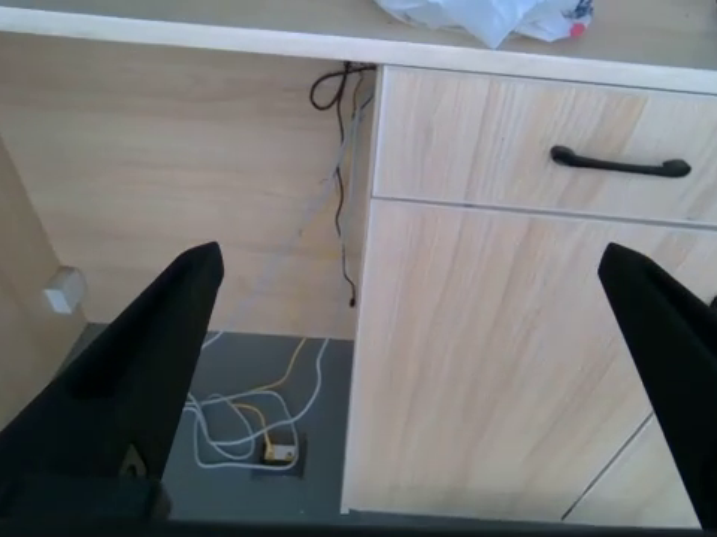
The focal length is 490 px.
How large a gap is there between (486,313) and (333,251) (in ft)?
2.021

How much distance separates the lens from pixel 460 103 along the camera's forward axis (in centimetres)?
43.3

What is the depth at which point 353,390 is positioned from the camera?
72.3 centimetres

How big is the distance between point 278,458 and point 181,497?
0.714 feet

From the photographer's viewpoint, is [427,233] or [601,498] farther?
[601,498]

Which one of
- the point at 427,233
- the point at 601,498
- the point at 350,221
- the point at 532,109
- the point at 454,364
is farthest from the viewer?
the point at 350,221

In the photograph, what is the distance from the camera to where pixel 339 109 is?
941 millimetres

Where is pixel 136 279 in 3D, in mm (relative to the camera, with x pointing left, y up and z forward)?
(560, -30, 1259)

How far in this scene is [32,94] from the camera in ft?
3.154

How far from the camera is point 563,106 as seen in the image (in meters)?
0.427

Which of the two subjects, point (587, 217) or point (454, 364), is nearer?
point (587, 217)

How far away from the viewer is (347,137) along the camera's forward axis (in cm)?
97.0

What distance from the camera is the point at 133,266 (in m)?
1.230

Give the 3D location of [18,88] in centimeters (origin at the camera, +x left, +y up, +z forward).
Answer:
(64.3, 34.1, 95.4)

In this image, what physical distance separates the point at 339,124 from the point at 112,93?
17.10 inches

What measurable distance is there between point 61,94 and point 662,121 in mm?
1013

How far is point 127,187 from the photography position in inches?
42.53

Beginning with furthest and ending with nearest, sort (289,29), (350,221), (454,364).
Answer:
(350,221), (454,364), (289,29)

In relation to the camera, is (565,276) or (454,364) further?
(454,364)

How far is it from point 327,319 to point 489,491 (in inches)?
23.56

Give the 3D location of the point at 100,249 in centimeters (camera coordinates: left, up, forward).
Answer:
(61.9, 4.4, 120.0)

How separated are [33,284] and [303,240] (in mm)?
621

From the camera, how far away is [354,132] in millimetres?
962
